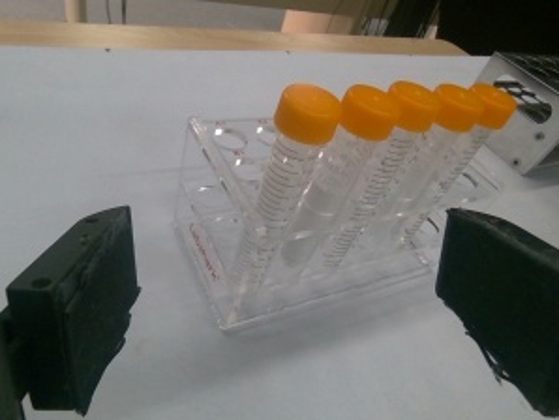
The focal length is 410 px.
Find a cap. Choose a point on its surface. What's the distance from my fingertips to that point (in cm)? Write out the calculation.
Where the fingertips would meet: at (281, 232), depth: about 11.2 cm
Cap: at (308, 109), depth: about 12.7 cm
Ahead = object depth - fingertip depth = 12.7 - 11.2 = 1.5 cm
Right of the fingertips: about 1.0 cm
Down from the fingertips: about -3.8 cm
Distance = sqrt(ahead^2 + right^2 + down^2) = sqrt(1.5^2 + 1.0^2 + (-3.8)^2) = 4.2 cm
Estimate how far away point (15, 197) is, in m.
0.233
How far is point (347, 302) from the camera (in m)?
0.235
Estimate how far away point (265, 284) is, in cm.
20.7
